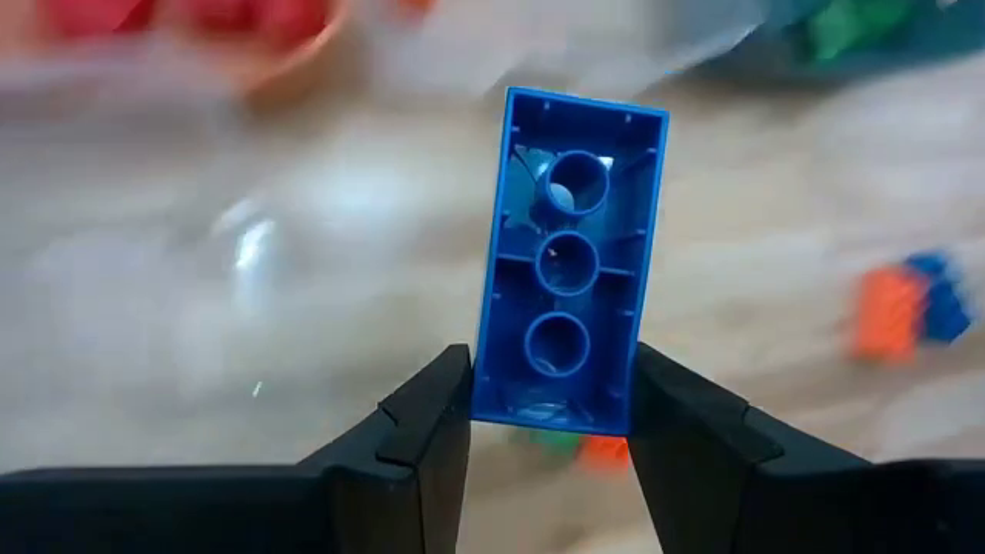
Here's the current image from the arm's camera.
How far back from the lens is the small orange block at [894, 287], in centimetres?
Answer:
36
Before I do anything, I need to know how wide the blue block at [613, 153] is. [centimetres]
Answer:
3
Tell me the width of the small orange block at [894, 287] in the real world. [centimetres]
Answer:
5
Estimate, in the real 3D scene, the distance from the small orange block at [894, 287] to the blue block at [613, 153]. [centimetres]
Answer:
38
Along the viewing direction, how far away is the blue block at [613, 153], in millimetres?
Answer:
102
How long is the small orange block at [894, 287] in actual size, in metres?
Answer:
0.07
